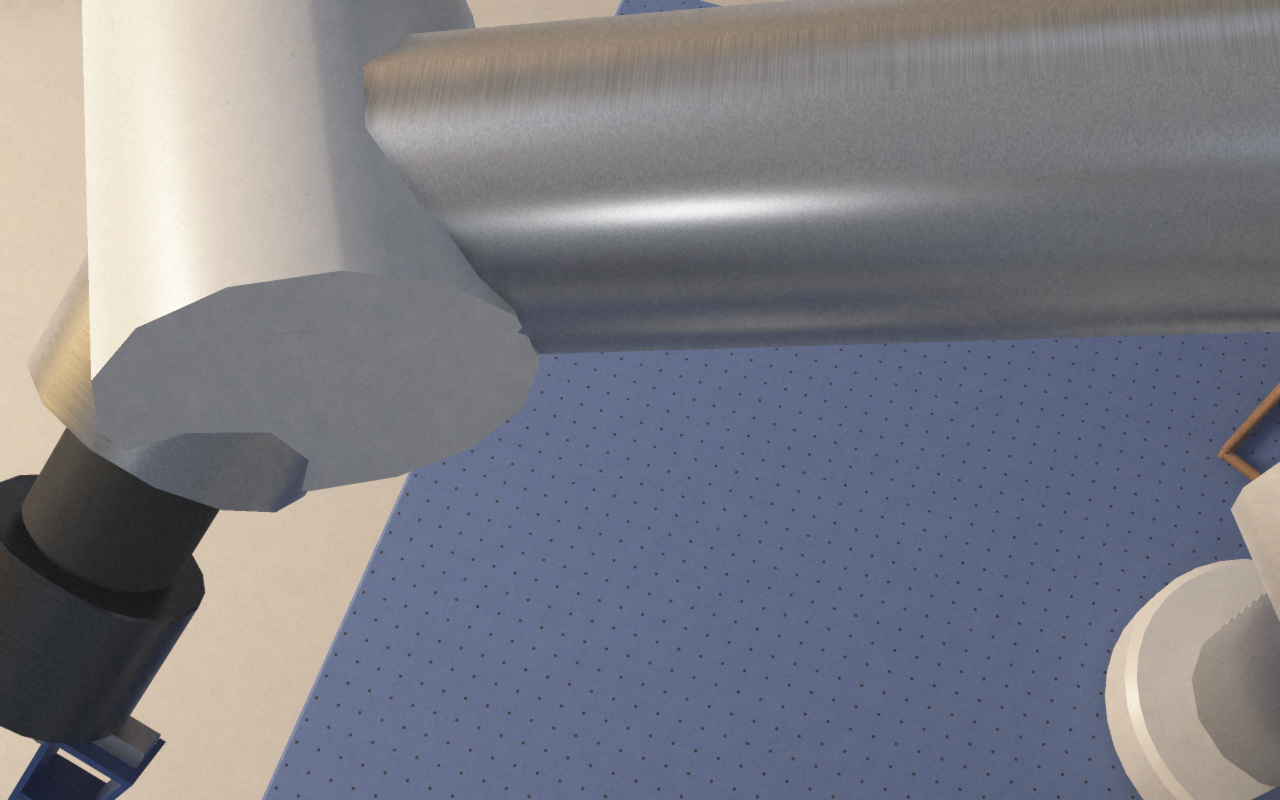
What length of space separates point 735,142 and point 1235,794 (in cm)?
44.6

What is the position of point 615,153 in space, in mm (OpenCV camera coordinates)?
(-5, -53, 299)

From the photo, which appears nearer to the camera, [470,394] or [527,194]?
[527,194]

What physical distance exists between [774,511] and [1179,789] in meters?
0.221

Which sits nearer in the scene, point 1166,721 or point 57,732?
point 57,732

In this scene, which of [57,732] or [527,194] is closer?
[527,194]

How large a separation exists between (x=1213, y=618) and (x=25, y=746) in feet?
3.826

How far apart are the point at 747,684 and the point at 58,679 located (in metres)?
0.351

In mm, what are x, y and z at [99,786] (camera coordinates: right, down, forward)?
(-163, 117, 418)

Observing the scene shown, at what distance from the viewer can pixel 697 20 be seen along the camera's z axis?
0.312 m

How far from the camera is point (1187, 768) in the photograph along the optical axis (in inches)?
23.67

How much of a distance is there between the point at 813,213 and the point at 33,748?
131.0 cm

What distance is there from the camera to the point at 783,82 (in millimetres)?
292

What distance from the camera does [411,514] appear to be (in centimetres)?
68.3

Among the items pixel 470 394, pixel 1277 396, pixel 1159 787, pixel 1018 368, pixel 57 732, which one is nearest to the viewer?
pixel 470 394

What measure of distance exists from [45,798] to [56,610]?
0.074m

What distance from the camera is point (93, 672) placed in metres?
0.372

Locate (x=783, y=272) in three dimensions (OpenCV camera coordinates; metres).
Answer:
(0.031, -0.028, 0.299)

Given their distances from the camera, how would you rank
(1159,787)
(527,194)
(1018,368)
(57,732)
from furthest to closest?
(1018,368)
(1159,787)
(57,732)
(527,194)

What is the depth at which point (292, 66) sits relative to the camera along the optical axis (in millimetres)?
314

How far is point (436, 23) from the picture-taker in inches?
13.73

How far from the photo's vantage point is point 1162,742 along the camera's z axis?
60.6 centimetres

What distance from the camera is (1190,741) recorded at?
1.990 feet
